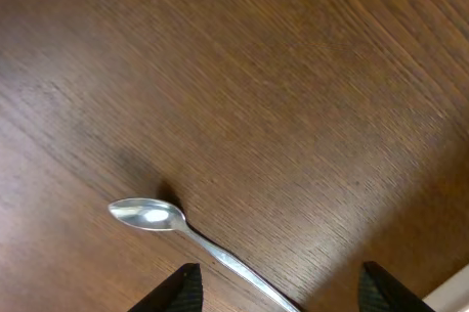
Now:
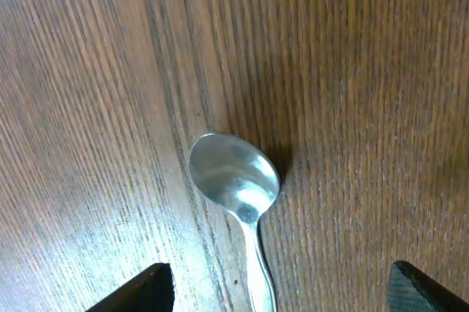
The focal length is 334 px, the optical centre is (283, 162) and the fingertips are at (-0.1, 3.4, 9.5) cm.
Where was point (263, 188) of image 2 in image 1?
[168, 211]
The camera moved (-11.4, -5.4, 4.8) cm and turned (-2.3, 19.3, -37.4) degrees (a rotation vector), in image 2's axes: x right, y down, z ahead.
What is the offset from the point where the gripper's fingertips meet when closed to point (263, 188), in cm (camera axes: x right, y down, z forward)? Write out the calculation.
In image 1: (168, 211)
Lens distortion: small
Corrected for the turn = (168, 211) rotated by (2.3, -19.3, 37.4) degrees = (24, 70)
Parallax in x = 24 - 263 = -239 px
Pixels from centre = 24 - 283 = -259 px
Depth = (focal length × move right - pixels from centre × move ahead) / parallax = (334 × (-11.4) - (-259) × 4.8) / (-239) = (-3807.6 - (-1243.2)) / (-239) = -2564.4 / (-239) = 10.7 cm
Right of the camera = (x - centre x) × depth / focal length = (263 - 283) × 10.7 / 334 = -0.6 cm
Down from the camera = (y - centre y) × depth / focal length = (188 - 162) × 10.7 / 334 = 0.8 cm
Offset = (right, down, depth) - fingertips = (-0.6, 0.8, 10.7) - (-0.1, 3.4, 9.5) = (-0.5, -2.6, 1.2) cm
Between the fingers? no
